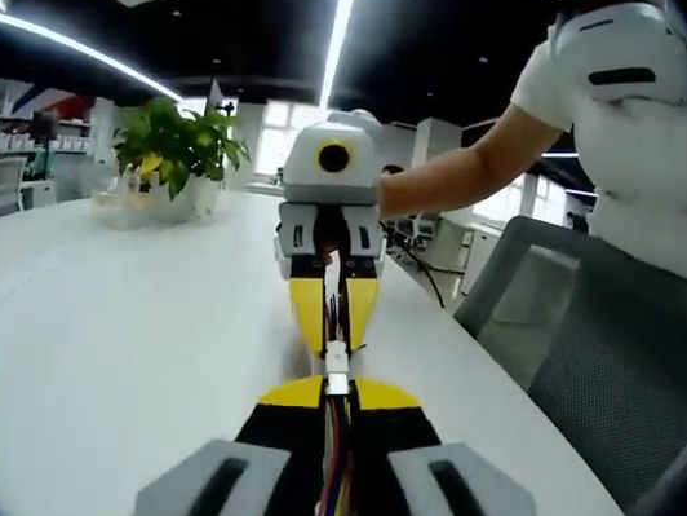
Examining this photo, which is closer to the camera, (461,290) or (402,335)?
(402,335)

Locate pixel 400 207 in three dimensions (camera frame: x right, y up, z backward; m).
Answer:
(0.075, 0.066, -0.348)

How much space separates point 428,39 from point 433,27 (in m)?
0.27

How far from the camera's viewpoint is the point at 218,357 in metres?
0.19

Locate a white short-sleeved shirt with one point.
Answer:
[635, 124]

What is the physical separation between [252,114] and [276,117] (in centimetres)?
56.1

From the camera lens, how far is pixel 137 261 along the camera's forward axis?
324 mm

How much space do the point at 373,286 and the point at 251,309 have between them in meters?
0.17

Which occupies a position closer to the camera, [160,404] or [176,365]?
[160,404]

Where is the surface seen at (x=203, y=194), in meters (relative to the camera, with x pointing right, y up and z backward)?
(-0.347, 0.155, -0.597)

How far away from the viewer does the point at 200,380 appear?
0.16m

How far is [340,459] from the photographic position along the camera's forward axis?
89mm

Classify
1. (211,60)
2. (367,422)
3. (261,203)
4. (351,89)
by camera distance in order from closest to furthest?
1. (367,422)
2. (261,203)
3. (211,60)
4. (351,89)

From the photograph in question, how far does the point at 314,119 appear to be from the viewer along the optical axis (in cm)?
528.7

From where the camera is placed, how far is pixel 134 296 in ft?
0.78

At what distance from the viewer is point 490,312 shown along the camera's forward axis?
0.31m

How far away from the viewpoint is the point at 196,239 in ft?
1.60

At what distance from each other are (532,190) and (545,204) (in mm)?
486
